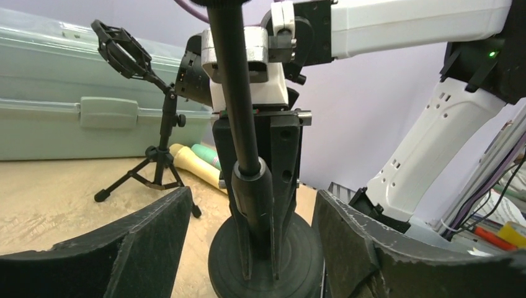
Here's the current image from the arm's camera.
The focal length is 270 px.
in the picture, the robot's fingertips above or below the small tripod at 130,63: below
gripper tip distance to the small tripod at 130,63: 29.5 centimetres
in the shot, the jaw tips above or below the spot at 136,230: above
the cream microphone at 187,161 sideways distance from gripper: 16.0 centimetres to the left
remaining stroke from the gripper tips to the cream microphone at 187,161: 27.8 centimetres
